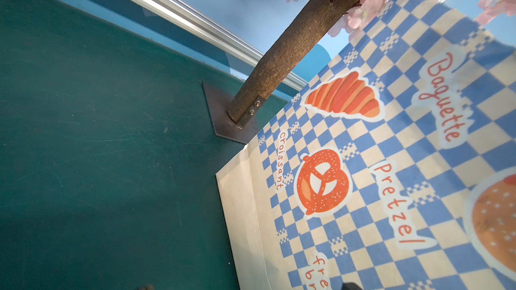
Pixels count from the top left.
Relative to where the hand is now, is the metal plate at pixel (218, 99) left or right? left
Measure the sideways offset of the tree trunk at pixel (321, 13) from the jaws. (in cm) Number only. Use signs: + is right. 10.6
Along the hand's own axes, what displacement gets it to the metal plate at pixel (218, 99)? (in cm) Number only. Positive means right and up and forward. -6.1, 3.7, 36.6
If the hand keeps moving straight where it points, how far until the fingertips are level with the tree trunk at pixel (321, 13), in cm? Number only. 28.0
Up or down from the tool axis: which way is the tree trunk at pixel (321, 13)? up
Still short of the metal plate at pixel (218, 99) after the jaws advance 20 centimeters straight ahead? yes
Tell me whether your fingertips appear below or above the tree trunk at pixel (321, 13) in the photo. below
